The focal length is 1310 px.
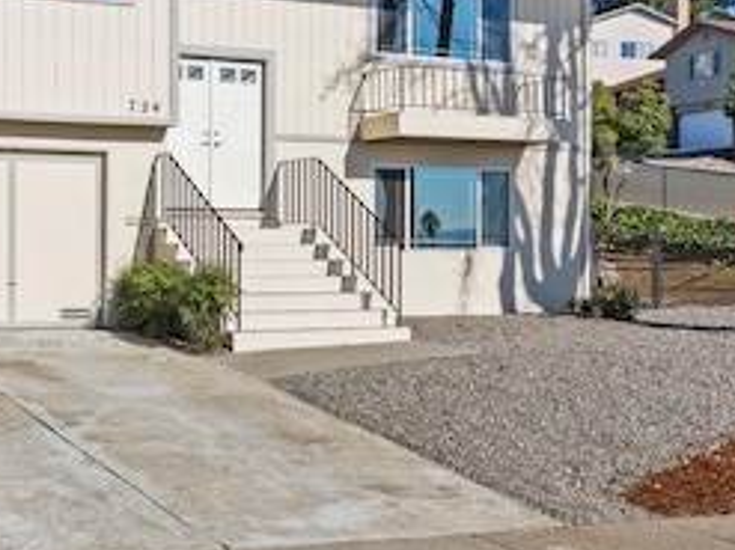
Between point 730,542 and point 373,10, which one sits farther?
point 373,10

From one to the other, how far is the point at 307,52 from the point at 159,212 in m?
3.37

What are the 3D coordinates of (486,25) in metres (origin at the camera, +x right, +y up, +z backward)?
(1.65, 3.55, -18.94)

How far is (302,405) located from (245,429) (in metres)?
1.13

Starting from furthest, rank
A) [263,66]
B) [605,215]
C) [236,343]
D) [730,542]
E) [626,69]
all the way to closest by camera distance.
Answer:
1. [626,69]
2. [605,215]
3. [263,66]
4. [236,343]
5. [730,542]

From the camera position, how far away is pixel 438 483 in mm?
9233

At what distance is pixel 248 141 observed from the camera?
55.5ft

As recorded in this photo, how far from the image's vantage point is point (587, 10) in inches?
784

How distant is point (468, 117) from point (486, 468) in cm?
877

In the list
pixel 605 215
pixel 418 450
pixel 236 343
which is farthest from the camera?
pixel 605 215

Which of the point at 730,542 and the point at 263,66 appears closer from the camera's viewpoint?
the point at 730,542

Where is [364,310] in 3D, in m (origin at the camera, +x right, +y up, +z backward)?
(-0.06, -0.41, -15.44)

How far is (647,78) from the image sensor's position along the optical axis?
201 feet

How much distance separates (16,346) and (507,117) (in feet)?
26.8

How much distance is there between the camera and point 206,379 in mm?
12230

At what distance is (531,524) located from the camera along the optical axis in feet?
27.4

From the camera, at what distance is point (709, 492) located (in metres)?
9.27

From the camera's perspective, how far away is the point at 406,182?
18.1 metres

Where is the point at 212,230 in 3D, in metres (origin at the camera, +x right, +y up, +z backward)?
(-1.79, 0.52, -15.12)

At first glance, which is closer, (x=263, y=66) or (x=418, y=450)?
(x=418, y=450)

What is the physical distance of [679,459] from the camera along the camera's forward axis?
10.1m

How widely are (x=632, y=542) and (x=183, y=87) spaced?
390 inches

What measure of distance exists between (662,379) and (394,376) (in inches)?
97.8
